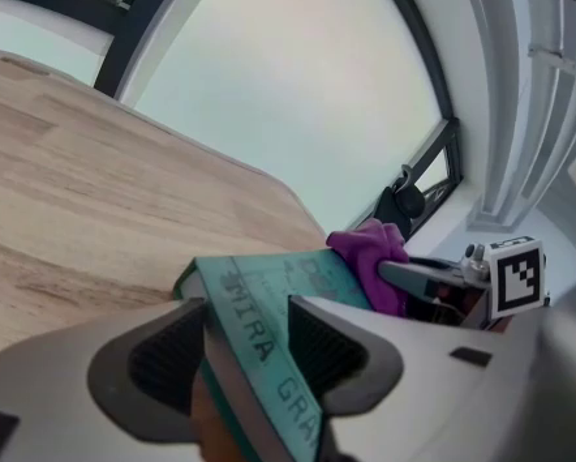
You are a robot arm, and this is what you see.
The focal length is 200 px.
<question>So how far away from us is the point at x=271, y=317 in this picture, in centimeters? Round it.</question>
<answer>12 cm from the camera.</answer>
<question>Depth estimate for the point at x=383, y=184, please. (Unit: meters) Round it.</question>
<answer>The depth is 1.23 m.</answer>
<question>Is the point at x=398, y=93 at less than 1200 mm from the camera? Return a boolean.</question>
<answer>true</answer>
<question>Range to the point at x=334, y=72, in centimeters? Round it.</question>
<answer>Depth: 65 cm.</answer>
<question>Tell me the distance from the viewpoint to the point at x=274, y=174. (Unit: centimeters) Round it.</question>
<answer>It's about 89 cm away.</answer>
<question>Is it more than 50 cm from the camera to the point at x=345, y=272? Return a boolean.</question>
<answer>false</answer>
